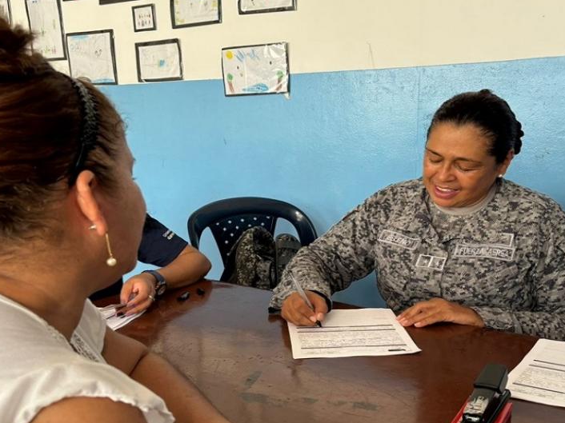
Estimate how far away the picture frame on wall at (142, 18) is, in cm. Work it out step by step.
Edges: (143, 4), (143, 31)
Actual size ≈ 13.8 cm
Size in the image = 31 - 4 = 27 px
Focal length ≈ 590 px
Depth = focal length · actual size / size in the image = 590 · 13.8 / 27 = 301.6 cm
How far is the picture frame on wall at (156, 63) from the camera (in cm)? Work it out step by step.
Edges: (136, 60), (182, 60)
Actual size ≈ 24.2 cm
Size in the image = 182 - 136 = 46 px
Depth = focal length · actual size / size in the image = 590 · 24.2 / 46 = 310.4 cm
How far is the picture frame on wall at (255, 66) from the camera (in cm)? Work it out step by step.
Edges: (221, 69), (289, 69)
Actual size ≈ 31.8 cm
Size in the image = 289 - 221 = 68 px
Depth = focal length · actual size / size in the image = 590 · 31.8 / 68 = 275.9 cm
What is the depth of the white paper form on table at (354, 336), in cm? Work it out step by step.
Edges: (289, 336), (407, 331)
Actual size ≈ 27.9 cm
Size in the image = √((407 - 289)² + (336 - 331)²) = 118 px
Depth = focal length · actual size / size in the image = 590 · 27.9 / 118 = 139.5 cm
